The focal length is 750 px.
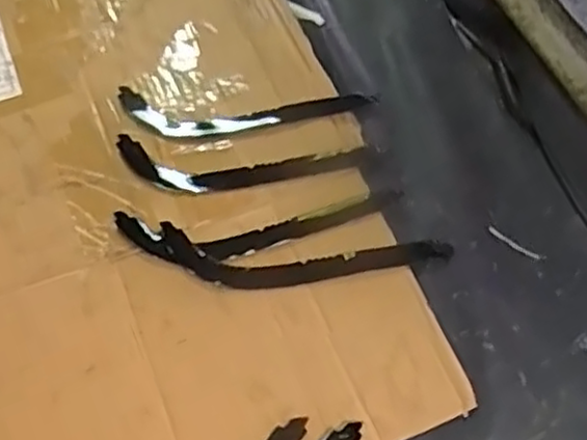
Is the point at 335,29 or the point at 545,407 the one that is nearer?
the point at 545,407

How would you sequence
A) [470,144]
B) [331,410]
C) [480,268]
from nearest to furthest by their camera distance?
1. [331,410]
2. [480,268]
3. [470,144]

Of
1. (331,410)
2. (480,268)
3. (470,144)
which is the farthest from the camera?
(470,144)

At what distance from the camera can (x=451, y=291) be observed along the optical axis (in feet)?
1.767

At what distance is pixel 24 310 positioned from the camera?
0.541 m

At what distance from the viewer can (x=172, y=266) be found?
21.90 inches

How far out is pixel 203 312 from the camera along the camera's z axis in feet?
1.757

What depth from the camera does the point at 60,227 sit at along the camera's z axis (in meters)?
0.573

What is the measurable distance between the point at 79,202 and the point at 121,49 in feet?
0.488

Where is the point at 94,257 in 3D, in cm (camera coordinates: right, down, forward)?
(-15.0, 2.9, 56.3)

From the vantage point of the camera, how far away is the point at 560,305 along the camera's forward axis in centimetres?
53.4

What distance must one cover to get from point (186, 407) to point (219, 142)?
8.44 inches

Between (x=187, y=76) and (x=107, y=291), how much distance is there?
8.07 inches

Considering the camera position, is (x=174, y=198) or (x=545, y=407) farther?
(x=174, y=198)

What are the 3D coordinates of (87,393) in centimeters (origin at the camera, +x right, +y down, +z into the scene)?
(-14.1, 11.9, 51.2)

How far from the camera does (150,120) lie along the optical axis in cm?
62.6

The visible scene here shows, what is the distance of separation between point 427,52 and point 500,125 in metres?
0.098

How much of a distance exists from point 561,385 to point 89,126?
0.417 meters

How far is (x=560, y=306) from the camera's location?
53.3cm

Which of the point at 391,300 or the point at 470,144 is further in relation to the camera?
the point at 470,144

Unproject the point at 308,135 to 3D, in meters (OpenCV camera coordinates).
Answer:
(0.012, -0.069, 0.606)

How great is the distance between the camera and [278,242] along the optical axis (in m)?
0.562

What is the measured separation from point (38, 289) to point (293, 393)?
0.665 ft
